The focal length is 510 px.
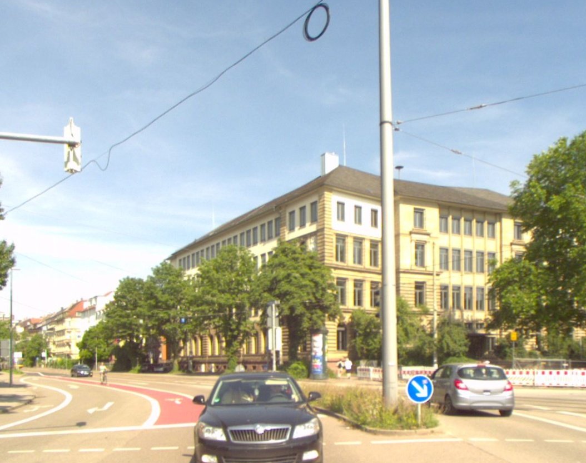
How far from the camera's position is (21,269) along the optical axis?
119 feet

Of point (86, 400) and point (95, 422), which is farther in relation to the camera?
point (86, 400)

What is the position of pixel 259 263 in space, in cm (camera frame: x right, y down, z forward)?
(-359, 348, 5448)

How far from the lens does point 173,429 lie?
1240 cm

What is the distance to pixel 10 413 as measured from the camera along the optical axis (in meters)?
18.4

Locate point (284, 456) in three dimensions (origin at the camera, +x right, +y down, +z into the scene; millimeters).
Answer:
(-97, 2733, 5805)

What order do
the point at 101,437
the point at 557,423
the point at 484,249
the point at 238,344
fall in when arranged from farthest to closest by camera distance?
the point at 484,249
the point at 238,344
the point at 557,423
the point at 101,437

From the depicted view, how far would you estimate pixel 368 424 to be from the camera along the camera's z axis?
10.3 meters

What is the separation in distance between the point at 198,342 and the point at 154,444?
226ft

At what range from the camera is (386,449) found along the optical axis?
28.8ft

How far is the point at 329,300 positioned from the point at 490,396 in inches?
1271

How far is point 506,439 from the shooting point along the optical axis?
9.76 metres

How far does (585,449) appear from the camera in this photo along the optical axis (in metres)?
8.78

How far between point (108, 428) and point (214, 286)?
42.2 m

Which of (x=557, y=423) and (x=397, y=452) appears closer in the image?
(x=397, y=452)

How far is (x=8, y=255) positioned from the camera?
31317 mm

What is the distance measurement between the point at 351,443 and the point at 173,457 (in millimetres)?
3539

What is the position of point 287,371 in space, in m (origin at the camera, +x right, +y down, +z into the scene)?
(-0.51, 12.83, 45.52)

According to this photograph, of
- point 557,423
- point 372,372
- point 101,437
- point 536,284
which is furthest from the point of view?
point 536,284

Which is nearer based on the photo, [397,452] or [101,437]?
[397,452]

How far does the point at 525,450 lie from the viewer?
846cm

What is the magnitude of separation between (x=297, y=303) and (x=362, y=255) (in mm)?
16031

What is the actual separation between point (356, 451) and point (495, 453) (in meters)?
2.38
